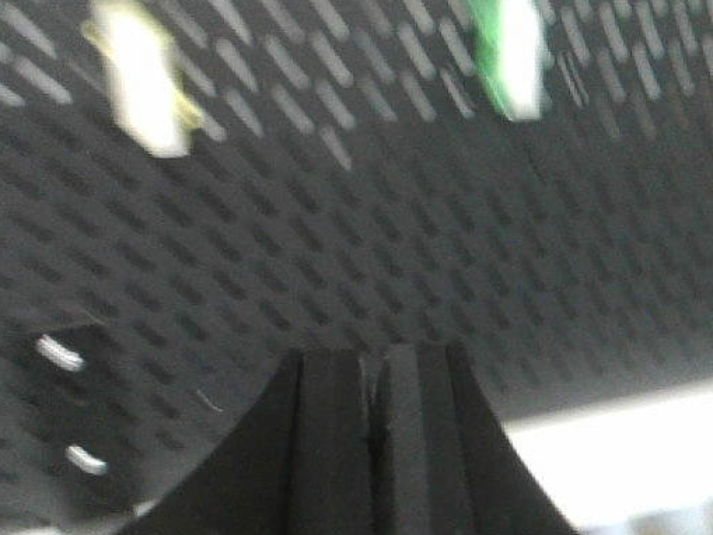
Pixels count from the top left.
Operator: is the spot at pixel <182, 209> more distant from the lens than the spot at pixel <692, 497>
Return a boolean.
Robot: false
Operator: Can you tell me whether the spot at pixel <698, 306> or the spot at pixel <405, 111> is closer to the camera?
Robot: the spot at pixel <405, 111>
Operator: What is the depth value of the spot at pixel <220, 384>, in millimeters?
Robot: 286 millimetres
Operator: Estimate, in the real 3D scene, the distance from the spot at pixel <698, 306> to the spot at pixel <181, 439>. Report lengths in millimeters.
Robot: 236 millimetres
